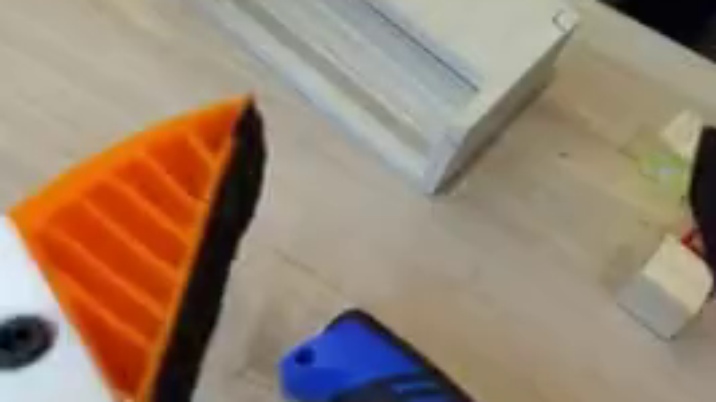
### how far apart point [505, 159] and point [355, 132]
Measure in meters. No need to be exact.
Around 0.08 m.

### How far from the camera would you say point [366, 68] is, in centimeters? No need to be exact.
Around 47 cm.

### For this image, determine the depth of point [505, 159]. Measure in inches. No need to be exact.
Around 19 in.

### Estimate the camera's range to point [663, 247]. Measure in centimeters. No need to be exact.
Around 45 cm.

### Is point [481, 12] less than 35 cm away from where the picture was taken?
No.

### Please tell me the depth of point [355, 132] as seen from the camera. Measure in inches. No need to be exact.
Around 19 in.

